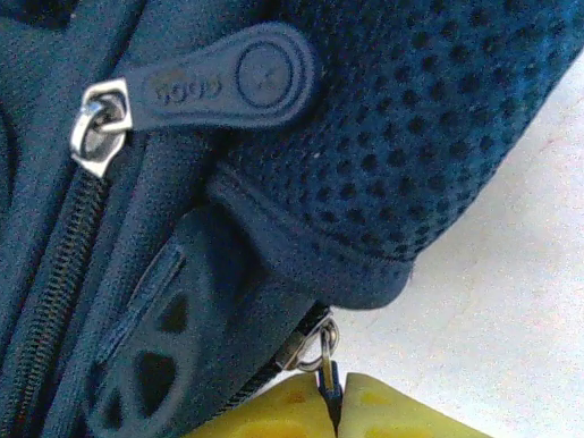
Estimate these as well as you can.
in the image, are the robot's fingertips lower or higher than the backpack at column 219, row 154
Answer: lower
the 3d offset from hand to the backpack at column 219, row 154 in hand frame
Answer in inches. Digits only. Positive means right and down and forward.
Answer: (-0.7, -2.1, -0.1)
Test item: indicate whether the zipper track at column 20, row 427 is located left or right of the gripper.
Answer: left
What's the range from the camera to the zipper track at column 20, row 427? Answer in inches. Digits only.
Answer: 3.3
